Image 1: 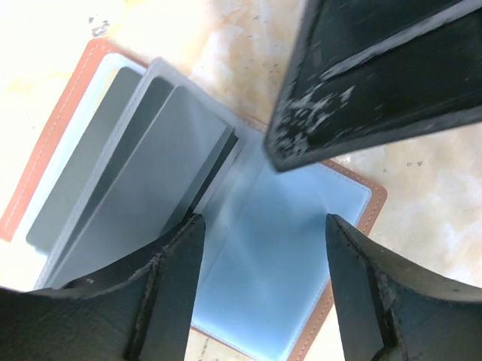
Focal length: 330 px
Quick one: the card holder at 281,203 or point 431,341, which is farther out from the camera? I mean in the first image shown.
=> The card holder at 281,203
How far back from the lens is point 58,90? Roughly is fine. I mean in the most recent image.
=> 16 cm
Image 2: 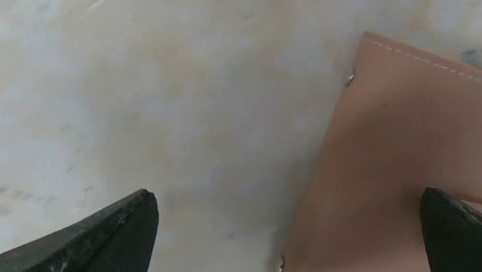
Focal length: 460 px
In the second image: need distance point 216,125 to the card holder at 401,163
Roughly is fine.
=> 6 cm
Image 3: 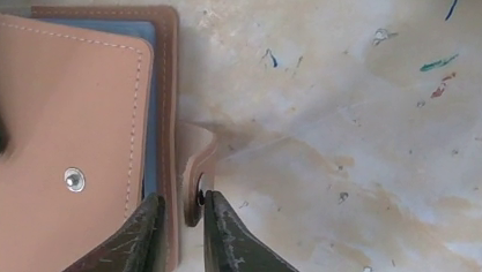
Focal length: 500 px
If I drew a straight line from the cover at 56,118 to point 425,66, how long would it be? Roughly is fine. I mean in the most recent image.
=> 12 cm
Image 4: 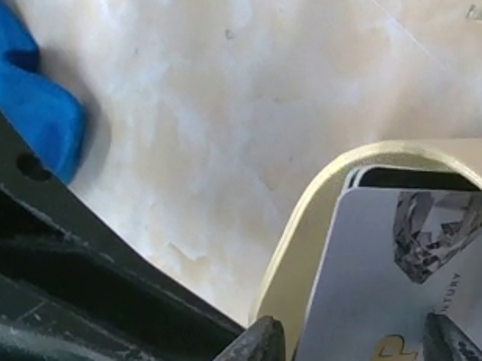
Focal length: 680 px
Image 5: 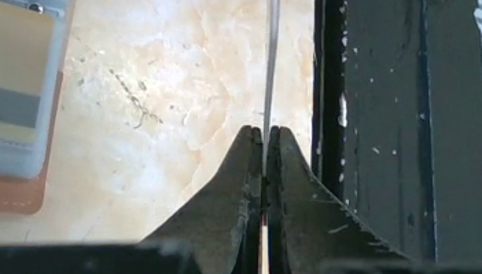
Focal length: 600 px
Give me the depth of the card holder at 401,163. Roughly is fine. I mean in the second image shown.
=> 14 cm
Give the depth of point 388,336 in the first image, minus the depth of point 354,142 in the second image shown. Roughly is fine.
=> -7 cm
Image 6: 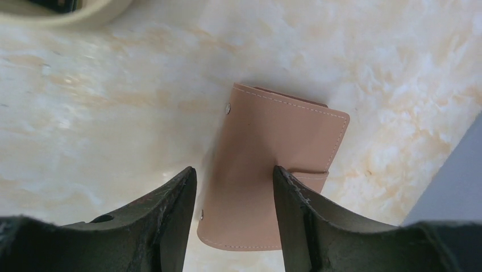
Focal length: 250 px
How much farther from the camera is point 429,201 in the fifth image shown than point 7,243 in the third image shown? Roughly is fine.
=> 15 cm
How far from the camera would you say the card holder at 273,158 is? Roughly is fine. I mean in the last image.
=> 15 cm
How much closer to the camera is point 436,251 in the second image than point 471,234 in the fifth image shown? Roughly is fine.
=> 22 cm
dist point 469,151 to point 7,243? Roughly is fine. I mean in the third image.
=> 17 cm
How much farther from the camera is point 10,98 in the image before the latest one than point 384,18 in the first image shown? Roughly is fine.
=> 14 cm
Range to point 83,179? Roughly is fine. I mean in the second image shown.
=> 16 cm
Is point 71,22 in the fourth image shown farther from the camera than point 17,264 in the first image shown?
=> Yes
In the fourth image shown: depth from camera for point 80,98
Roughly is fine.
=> 34 cm
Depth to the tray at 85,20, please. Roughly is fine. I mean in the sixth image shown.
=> 12 cm
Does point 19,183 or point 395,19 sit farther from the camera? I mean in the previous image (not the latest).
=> Point 395,19
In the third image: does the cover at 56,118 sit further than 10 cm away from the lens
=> Yes
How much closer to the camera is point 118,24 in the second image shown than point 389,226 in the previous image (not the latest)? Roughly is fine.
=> 17 cm
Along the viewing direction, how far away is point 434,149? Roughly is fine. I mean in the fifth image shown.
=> 34 cm
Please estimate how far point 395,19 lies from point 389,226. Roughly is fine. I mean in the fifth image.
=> 12 cm
